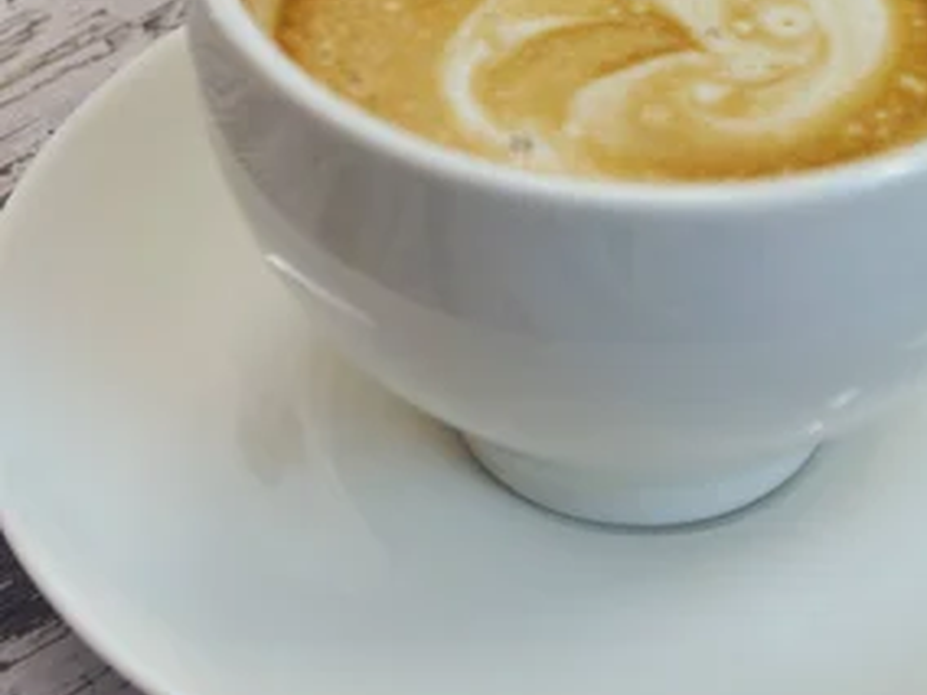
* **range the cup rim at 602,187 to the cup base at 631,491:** 5 cm
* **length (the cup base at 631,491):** 3 cm
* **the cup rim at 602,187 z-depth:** 40 cm
